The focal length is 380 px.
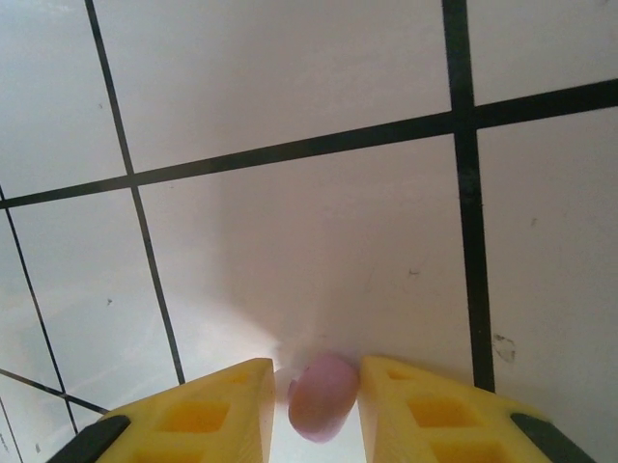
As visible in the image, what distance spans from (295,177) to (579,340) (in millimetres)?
64

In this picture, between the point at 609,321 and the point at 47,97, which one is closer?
the point at 609,321

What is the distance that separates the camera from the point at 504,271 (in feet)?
0.230

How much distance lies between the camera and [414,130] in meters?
0.072

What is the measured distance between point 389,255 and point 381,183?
1.5 centimetres

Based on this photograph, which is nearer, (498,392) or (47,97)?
(498,392)

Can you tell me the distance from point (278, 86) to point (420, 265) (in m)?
0.050

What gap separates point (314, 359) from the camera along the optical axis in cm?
9.9

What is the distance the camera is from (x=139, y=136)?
0.114 metres

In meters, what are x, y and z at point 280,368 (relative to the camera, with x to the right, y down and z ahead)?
(-0.008, 0.037, 0.107)

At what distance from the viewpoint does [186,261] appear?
0.117m

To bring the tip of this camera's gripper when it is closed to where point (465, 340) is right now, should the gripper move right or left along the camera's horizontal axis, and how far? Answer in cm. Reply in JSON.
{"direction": "right", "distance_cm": 3.0}

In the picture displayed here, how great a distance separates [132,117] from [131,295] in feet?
0.207

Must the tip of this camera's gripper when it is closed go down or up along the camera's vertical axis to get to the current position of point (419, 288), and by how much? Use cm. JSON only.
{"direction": "up", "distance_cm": 2.3}

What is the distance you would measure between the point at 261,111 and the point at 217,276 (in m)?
0.049

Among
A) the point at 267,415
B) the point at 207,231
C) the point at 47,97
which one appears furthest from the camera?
the point at 47,97

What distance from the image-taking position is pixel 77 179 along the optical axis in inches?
5.41

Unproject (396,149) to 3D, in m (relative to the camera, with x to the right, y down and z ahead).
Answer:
(0.017, -0.017, 0.075)

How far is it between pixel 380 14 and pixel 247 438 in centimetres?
7.8

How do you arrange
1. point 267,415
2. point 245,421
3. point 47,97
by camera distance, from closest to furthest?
point 245,421 → point 267,415 → point 47,97

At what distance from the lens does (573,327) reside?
66mm

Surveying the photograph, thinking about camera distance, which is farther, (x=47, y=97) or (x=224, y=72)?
(x=47, y=97)

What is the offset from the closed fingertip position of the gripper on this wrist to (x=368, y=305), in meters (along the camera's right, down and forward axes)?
(0.012, -0.018, -0.006)

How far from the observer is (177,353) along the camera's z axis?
0.132 metres

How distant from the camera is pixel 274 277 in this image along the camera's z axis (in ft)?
0.327

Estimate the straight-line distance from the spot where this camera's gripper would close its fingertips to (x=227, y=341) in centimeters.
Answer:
3.5

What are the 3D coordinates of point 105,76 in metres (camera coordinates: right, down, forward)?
(-0.062, -0.049, 0.115)
